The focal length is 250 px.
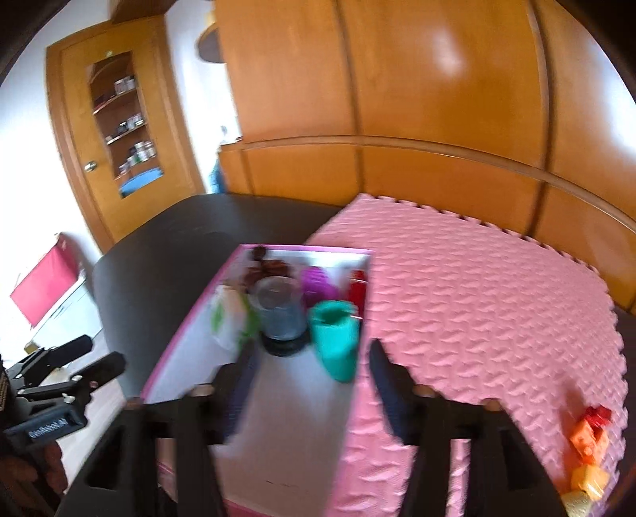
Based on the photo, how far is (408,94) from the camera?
325 mm

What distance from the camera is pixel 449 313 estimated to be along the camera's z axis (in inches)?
9.81

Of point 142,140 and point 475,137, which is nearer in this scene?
point 475,137

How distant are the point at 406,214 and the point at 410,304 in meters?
0.228

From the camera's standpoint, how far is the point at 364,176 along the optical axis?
1.636ft

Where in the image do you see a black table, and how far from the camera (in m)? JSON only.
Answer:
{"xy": [159, 259], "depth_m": 0.516}

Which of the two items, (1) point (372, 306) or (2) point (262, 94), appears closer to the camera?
(1) point (372, 306)

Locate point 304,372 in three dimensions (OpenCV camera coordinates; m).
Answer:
(-0.008, 0.090, 0.220)

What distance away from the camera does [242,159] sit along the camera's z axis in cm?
68.6

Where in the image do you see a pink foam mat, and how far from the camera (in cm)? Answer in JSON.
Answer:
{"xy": [477, 302], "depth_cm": 25.3}

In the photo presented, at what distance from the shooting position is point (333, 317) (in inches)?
8.02

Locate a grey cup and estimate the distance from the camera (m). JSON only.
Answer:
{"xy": [278, 310], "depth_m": 0.203}

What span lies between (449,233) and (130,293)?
2.113 ft

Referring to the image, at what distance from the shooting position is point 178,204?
863 millimetres

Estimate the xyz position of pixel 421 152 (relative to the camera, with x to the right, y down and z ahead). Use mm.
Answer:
(206, -237, 389)

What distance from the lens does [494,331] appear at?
0.219 m

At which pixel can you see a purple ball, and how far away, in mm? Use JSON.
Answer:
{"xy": [316, 280], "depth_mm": 257}

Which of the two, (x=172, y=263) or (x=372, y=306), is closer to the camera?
(x=372, y=306)

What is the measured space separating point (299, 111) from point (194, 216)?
45.2cm

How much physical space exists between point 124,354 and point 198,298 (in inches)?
6.44

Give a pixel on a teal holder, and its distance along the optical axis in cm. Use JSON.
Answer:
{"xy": [336, 338], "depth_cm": 19.9}

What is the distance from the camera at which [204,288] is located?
0.383 m

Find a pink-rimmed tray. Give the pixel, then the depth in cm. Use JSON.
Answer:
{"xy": [191, 318], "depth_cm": 25.2}
